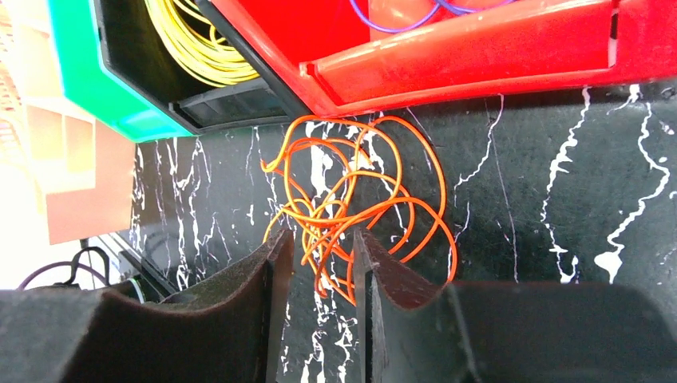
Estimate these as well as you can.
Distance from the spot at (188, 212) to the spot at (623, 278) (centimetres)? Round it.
33 centimetres.
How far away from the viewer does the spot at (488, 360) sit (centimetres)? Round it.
3 centimetres.
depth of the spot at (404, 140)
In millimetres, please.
164 millimetres.
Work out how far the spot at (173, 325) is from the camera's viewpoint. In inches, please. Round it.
2 inches.
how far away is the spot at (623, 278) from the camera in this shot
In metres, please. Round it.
0.11 metres.
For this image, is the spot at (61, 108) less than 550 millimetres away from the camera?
Yes.
